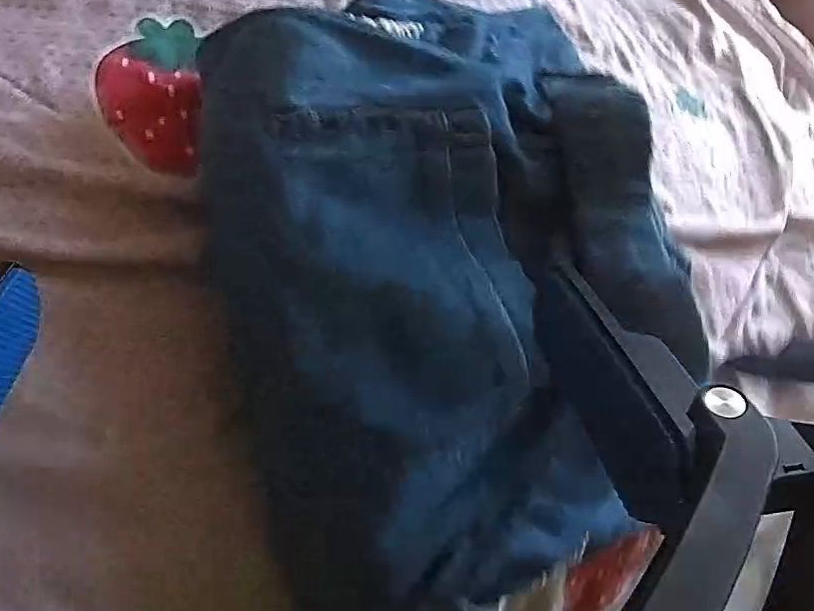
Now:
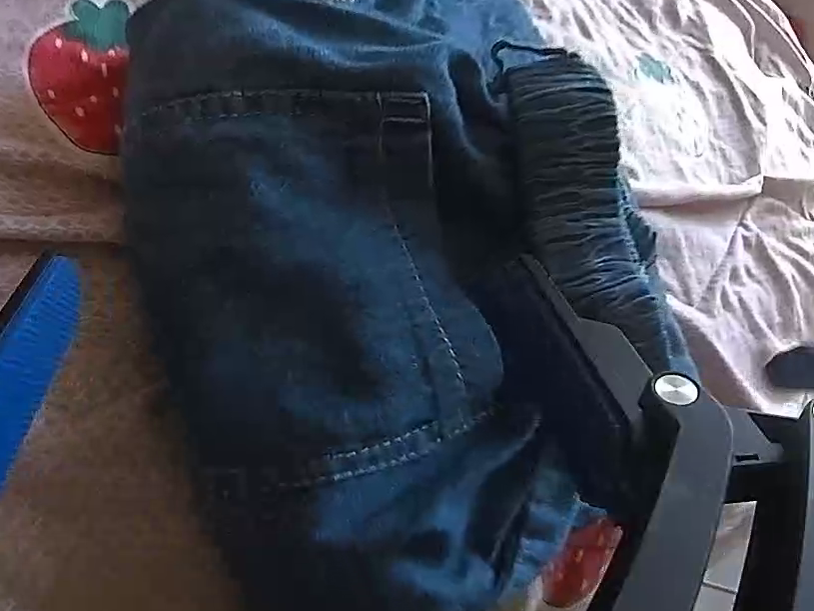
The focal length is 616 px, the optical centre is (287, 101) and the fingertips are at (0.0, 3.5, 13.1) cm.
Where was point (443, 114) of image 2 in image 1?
[500, 139]
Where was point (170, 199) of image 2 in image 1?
[248, 222]
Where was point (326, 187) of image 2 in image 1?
[396, 208]
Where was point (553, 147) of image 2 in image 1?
[599, 177]
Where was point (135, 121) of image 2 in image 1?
[212, 144]
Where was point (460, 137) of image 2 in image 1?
[517, 166]
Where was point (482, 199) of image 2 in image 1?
[534, 221]
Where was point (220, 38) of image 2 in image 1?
[297, 65]
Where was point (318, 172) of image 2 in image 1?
[388, 193]
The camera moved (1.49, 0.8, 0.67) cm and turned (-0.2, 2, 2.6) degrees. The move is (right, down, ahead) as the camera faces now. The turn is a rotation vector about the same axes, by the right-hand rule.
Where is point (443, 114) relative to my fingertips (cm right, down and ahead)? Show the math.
Match in image 1: (500, 139)
Lens distortion: too large to triangulate
Depth by eye ≈ 16.4 cm
Right of the camera ≈ 4.3 cm
Down from the camera ≈ 0.4 cm
From the fingertips = (right, down, depth) - fingertips = (4.3, 0.4, 16.4) - (0.0, 3.5, 13.1) = (4.3, -3.1, 3.3) cm
Between the fingers? no
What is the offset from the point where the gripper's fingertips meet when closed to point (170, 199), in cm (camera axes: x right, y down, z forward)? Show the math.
Match in image 1: (248, 222)
Lens distortion: small
With the camera's turn undone = (248, 222) rotated by (0.2, -2, -2.6) degrees = (232, 222)
Parallax in x = 232 - 170 = 62 px
Pixels from centre = 232 - 287 = -55 px
Depth = (focal length × move right - pixels from centre × move ahead) / parallax = (616 × 1.49 - (-55) × 0.67) / 62 = (917.84 - (-36.85)) / 62 = 954.69 / 62 = 15.4 cm
Right of the camera = (x - centre x) × depth / focal length = (170 - 287) × 15.4 / 616 = -2.9 cm
Down from the camera = (y - centre y) × depth / focal length = (199 - 101) × 15.4 / 616 = 2.5 cm
From the fingertips = (right, down, depth) - fingertips = (-2.9, 2.5, 15.4) - (0.0, 3.5, 13.1) = (-2.9, -1.0, 2.3) cm
Between the fingers? no
